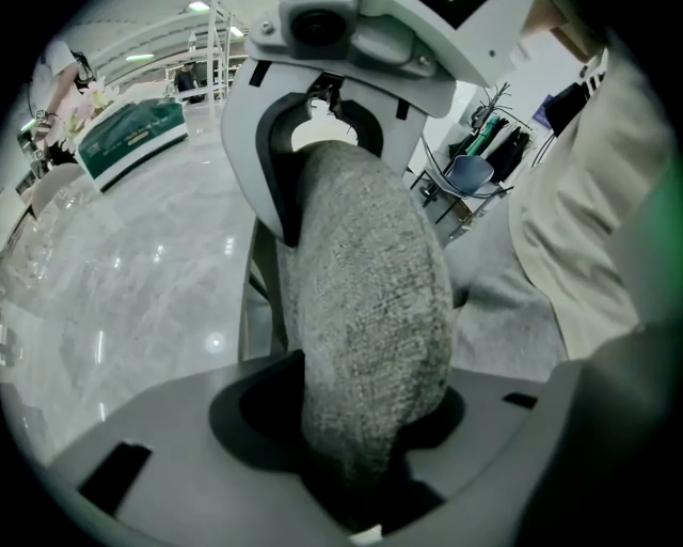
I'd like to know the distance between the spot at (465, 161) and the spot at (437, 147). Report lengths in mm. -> 952 millimeters.
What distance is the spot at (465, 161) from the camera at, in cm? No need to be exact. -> 124 centimeters.
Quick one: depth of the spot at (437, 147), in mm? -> 1846 millimeters.
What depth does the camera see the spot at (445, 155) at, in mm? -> 1892 millimeters.
